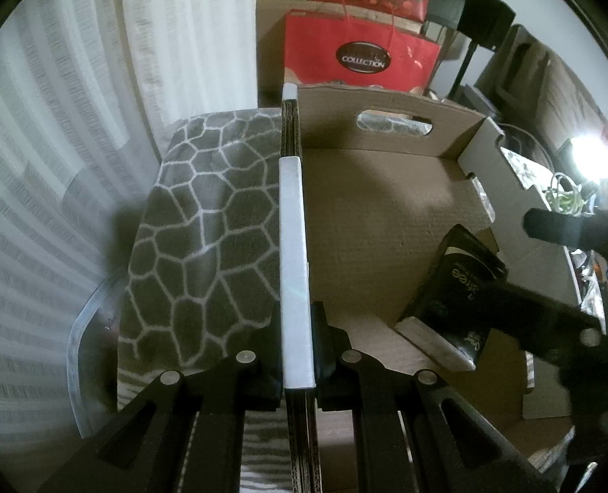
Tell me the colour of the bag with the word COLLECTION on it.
The bag is red.
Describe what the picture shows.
A black gripper is at the side wall of a cardboard box holding a dark packet, with a patterned cloth beside it and a shopping bag behind.
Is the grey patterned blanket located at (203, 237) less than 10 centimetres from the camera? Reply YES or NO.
NO
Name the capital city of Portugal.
Lisbon
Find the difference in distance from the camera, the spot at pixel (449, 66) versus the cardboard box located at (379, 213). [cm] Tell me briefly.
Something like 51.9 centimetres.
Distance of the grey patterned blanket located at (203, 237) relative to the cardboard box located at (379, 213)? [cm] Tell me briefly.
12.1 centimetres or so.
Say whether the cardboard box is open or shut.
The cardboard box is open.
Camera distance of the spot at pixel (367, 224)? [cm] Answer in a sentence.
The spot at pixel (367, 224) sits about 16.0 centimetres away.
